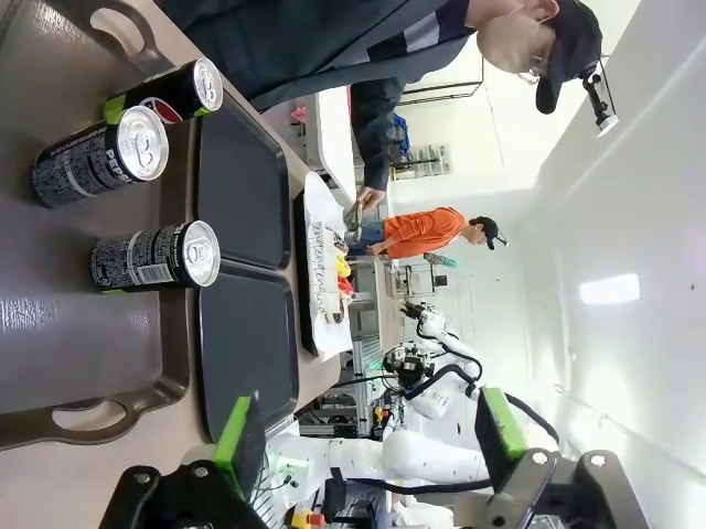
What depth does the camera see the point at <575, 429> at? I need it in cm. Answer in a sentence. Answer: The estimated depth of the point at <575, 429> from the camera is 260.7cm.
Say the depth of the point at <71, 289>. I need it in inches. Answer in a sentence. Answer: Looking through the camera, the point at <71, 289> is about 11.1in away.
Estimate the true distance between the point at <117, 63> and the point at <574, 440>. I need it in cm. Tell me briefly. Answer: Straight-line distance, the point at <117, 63> to the point at <574, 440>: 340.4cm.
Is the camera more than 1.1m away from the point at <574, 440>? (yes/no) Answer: yes
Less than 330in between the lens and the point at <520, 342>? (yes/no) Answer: yes
